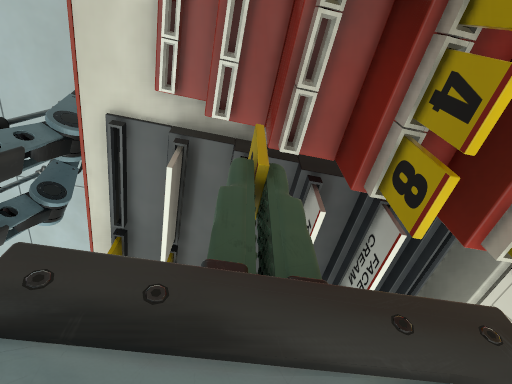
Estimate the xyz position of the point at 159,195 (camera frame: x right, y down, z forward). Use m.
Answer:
(-0.112, 0.004, 0.354)

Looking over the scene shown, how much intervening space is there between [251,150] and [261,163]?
4.4cm

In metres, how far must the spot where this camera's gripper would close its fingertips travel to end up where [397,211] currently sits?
0.08

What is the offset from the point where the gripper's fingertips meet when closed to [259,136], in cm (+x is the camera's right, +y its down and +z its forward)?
(0.2, -2.2, 0.4)

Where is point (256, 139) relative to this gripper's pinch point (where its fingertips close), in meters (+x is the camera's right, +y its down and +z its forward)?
(0.001, -0.019, 0.001)

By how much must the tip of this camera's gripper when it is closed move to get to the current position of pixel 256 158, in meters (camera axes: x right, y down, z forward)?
(0.001, -0.008, -0.015)

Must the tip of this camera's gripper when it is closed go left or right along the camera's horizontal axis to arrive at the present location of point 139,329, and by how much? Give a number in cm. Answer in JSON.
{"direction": "left", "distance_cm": 1.9}

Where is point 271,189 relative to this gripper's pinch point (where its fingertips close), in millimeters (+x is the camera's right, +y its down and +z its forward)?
(7, 6, -26)

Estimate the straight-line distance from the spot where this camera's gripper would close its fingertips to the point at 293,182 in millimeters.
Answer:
165

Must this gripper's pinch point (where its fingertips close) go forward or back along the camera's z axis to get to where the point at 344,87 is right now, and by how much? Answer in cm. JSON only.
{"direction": "forward", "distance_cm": 4.7}

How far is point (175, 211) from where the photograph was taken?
0.33 metres

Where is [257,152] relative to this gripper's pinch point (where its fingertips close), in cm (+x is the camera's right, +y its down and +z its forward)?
(0.1, -1.1, -1.4)

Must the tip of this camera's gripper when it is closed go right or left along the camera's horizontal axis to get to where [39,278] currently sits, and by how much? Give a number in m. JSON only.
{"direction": "left", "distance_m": 0.038}

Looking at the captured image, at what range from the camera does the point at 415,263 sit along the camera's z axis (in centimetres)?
31.6

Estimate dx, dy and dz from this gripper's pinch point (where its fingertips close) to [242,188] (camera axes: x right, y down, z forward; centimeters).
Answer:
(-0.5, 0.6, -3.3)

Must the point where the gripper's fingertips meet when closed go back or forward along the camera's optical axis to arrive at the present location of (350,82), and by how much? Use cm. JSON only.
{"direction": "forward", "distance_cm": 4.6}

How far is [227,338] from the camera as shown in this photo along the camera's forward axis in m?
0.05

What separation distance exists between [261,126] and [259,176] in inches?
1.98

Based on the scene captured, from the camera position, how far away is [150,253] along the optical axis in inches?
15.78
